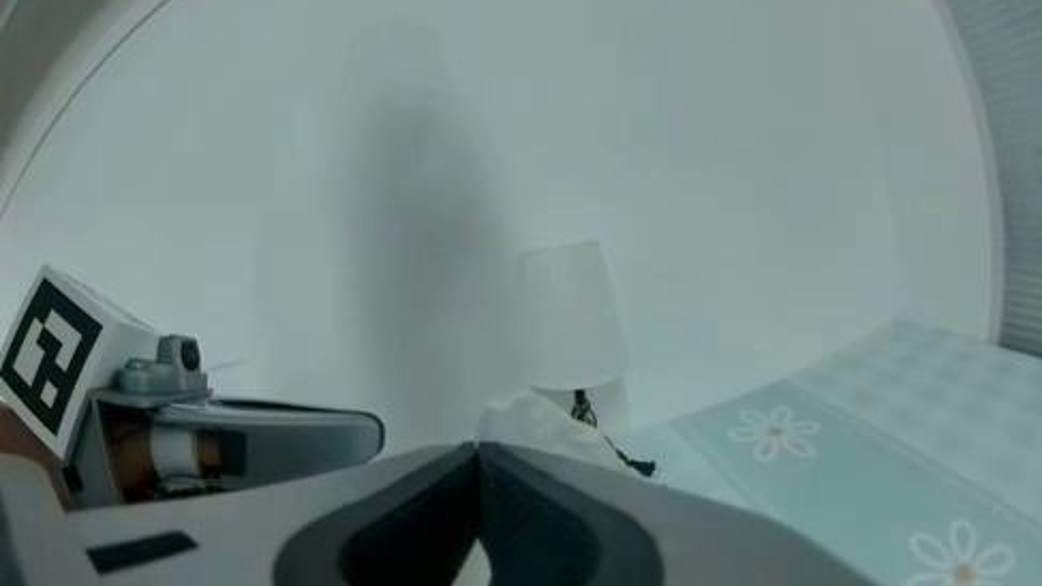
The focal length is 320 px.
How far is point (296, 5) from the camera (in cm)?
52.3
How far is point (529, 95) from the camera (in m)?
0.52
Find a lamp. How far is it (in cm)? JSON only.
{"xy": [568, 306], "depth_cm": 37.7}
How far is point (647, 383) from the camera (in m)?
0.54
